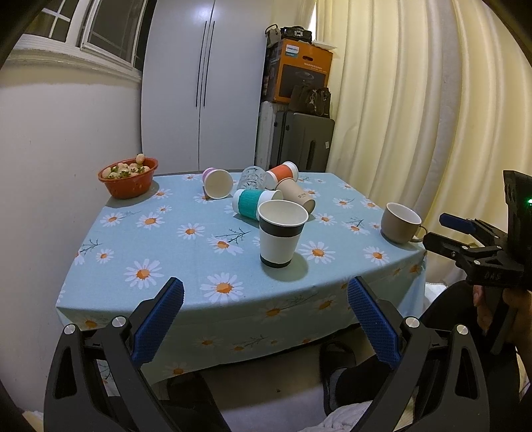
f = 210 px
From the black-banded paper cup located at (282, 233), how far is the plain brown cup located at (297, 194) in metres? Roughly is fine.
Roughly 0.19 meters.

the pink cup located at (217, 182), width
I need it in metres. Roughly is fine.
Probably around 0.08 meters.

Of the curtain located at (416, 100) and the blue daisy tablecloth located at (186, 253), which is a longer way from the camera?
The curtain, by depth.

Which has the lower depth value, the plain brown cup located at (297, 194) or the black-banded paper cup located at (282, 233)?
Going with the black-banded paper cup.

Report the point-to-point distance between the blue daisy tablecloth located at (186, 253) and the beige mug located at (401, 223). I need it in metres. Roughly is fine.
The distance is about 0.44 meters.

